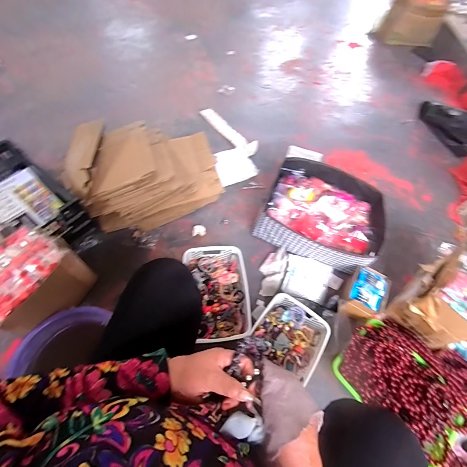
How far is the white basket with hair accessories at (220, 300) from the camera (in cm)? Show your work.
Edge pixels: (208, 246), (226, 341)
True size ≈ 31.6 cm
Size in pixels = √((226 - 208)² + (341 - 246)²) = 97 px
Focal length ≈ 270 px
Distance from the camera = focal length × true size / size in pixels = 270 × 31.6 / 97 = 88.0 cm
